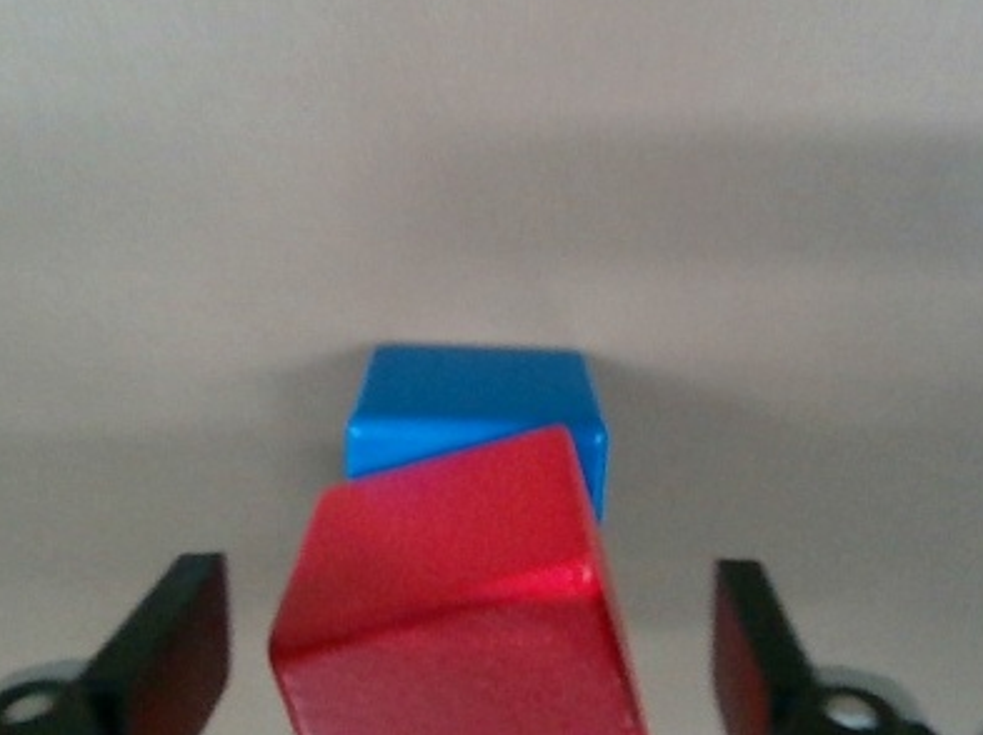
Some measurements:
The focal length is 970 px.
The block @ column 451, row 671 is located 25 millimetres from the end effector's fingertips.
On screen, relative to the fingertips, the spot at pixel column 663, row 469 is higher.
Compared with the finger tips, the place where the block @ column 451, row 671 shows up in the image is lower.
